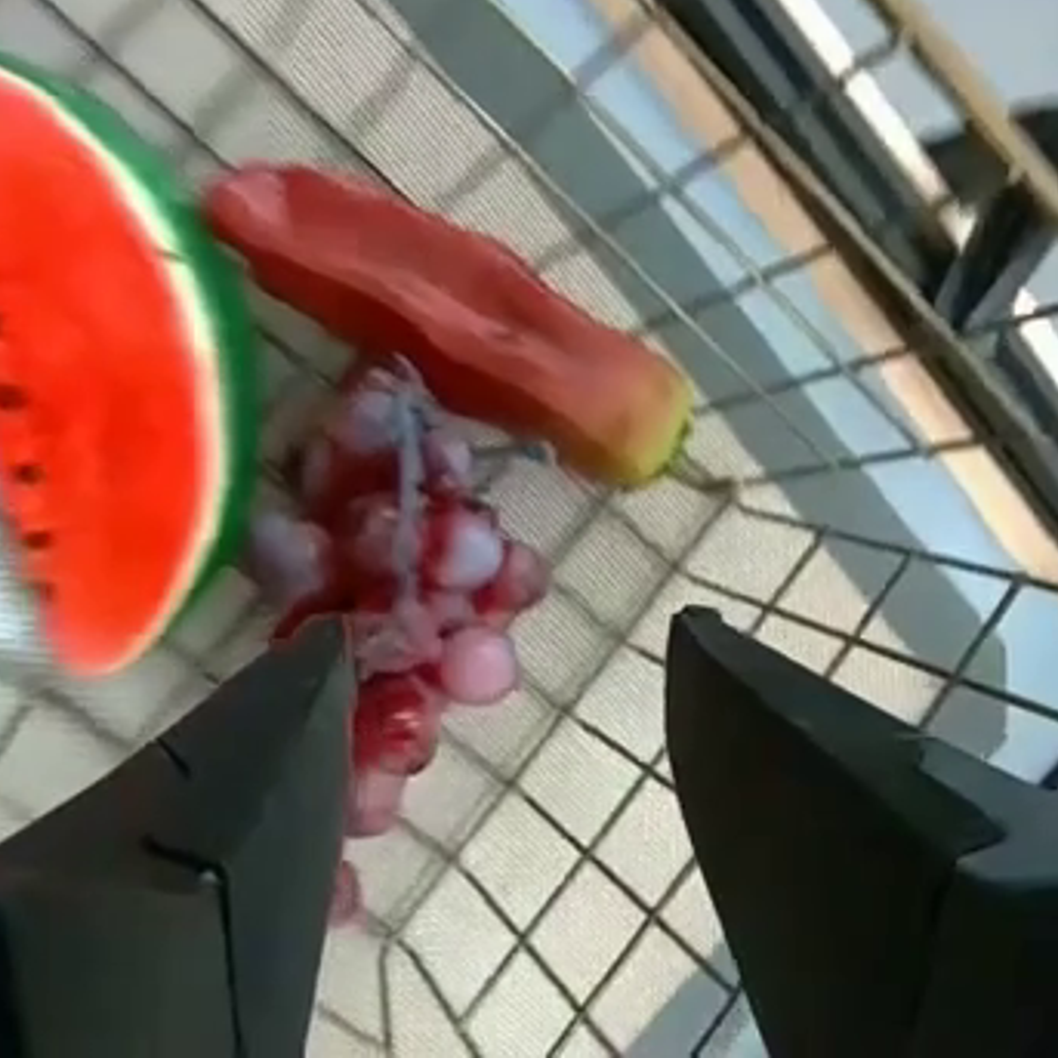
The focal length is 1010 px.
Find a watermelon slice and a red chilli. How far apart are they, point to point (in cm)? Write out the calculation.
Watermelon slice: pixel (41, 380), depth ≈ 22.3 cm
Red chilli: pixel (442, 316), depth ≈ 23.4 cm
Offset across the image ≈ 9.1 cm
Depth offset = 23.4 - 22.3 = 1.1 cm
Total distance = sqrt(offset across the image^2 + depth offset^2) = sqrt(9.1^2 + 1.1^2) = 9.2 cm
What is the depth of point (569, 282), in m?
0.273
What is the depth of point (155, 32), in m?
0.242
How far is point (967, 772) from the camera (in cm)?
6.9
